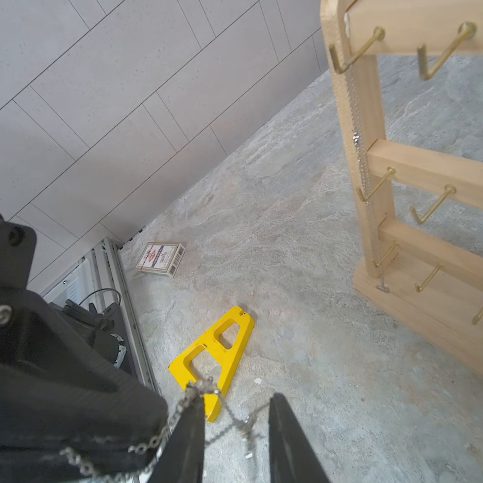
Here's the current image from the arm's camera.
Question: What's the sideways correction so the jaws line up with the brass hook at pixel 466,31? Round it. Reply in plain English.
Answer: The arm's lateral step to align the jaws with the brass hook at pixel 466,31 is 0.09 m to the right.

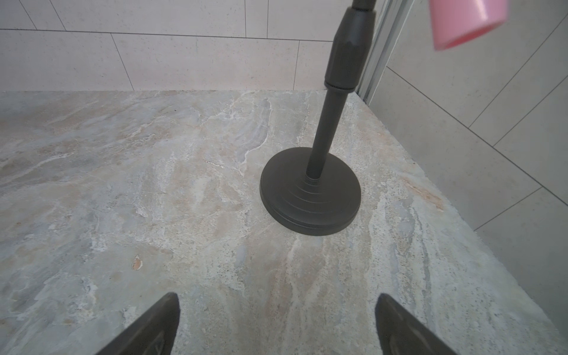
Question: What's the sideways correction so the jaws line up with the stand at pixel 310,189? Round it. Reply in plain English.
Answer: The arm's lateral step to align the jaws with the stand is 0.04 m to the right.

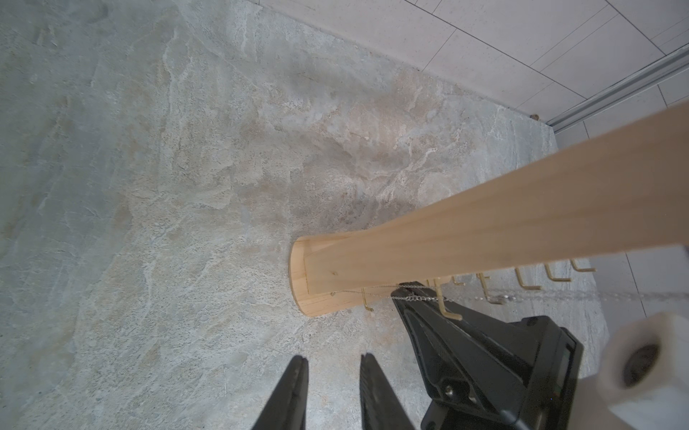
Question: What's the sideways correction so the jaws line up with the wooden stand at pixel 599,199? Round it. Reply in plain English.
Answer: The arm's lateral step to align the jaws with the wooden stand at pixel 599,199 is 0.07 m to the right.

